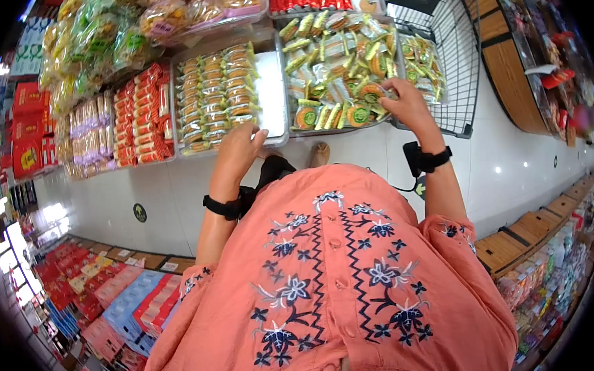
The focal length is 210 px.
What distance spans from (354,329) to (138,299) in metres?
1.542

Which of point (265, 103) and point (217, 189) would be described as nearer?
point (217, 189)

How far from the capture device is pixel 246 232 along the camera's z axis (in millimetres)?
259

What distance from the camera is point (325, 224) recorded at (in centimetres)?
23.3

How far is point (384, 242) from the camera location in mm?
191

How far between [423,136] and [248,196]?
34.8 centimetres

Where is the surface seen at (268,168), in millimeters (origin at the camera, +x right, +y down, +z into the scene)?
(-190, -111, 1358)

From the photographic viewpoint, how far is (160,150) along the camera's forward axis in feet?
1.551

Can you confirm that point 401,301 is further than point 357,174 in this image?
No

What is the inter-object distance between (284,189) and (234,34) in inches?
17.58

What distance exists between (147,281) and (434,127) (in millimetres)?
1800

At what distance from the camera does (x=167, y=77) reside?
422 mm

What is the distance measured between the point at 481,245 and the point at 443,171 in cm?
185.4

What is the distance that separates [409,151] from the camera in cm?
37.0

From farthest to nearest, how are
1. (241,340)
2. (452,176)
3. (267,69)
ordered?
(267,69), (452,176), (241,340)

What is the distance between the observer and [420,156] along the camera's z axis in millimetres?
345

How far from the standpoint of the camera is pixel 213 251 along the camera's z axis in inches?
13.50

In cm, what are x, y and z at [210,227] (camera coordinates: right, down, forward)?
(-15.6, 7.8, 35.0)

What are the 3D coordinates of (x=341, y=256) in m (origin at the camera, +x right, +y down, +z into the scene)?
(0.042, 0.067, 0.184)

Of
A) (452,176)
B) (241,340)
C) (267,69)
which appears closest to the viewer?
(241,340)

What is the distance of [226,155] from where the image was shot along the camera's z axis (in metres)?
0.364

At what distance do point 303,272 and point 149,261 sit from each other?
1.863 m

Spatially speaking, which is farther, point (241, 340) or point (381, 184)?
point (381, 184)
